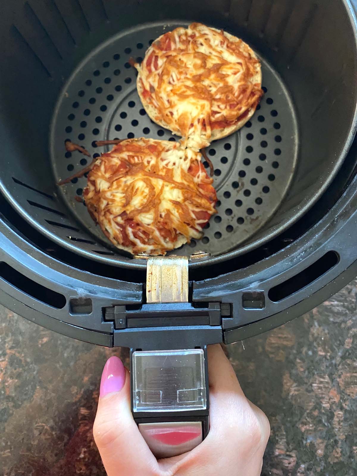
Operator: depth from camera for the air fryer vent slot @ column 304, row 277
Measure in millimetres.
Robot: 267 mm
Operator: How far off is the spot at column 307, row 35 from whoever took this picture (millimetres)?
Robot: 328 mm
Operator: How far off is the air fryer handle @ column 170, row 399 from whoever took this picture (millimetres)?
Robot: 246 mm
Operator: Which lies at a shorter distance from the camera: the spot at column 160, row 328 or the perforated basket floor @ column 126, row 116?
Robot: the spot at column 160, row 328
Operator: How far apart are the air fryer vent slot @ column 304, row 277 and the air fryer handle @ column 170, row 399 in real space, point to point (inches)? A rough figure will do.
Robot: 4 in
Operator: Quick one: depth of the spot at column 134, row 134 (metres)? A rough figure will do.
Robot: 0.38 m
